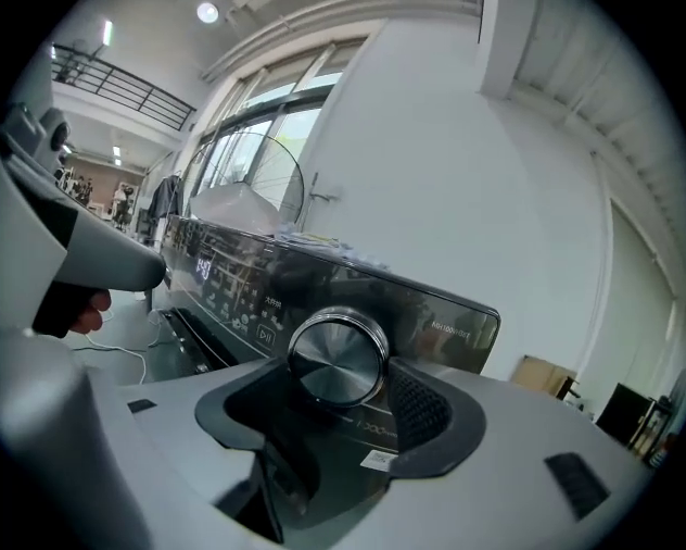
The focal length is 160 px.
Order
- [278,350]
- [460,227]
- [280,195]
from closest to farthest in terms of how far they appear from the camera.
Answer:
1. [278,350]
2. [460,227]
3. [280,195]

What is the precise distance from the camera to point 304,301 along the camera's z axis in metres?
0.113

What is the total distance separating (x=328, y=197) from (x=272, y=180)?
0.893 metres

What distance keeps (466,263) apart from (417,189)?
453mm

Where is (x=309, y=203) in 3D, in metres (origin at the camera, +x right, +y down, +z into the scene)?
(-0.198, -0.428, 0.932)

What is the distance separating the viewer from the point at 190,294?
0.160 metres

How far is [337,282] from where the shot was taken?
109 millimetres

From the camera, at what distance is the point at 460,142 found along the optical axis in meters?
0.679

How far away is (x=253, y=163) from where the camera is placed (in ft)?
4.770

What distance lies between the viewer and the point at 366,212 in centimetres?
85.7

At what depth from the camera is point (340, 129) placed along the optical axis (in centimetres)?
89.8

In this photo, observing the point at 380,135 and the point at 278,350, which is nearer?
the point at 278,350

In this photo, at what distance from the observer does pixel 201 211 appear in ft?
0.778

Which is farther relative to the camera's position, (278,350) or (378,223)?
(378,223)

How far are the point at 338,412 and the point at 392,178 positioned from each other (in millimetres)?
987

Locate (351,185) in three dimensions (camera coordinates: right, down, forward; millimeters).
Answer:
(48, -517, 881)

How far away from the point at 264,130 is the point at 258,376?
250.8 cm

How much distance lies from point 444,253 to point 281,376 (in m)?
0.864

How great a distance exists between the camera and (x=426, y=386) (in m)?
0.055

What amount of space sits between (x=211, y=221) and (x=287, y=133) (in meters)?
1.880

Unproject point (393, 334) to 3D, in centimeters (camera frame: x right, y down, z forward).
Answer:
(3.2, 3.7, 9.8)

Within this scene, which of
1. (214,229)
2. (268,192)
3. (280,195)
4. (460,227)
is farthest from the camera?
(268,192)

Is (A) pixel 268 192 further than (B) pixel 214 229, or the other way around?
(A) pixel 268 192
